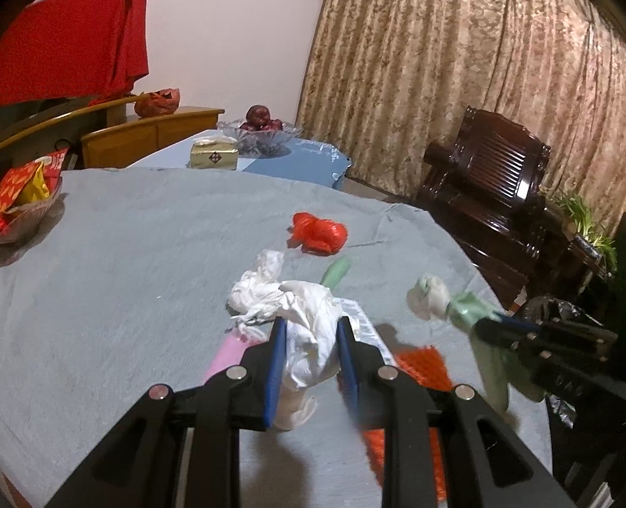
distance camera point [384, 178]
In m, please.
2.189
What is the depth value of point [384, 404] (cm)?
6.5
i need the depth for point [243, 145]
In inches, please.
26.8
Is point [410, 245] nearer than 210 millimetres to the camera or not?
No.
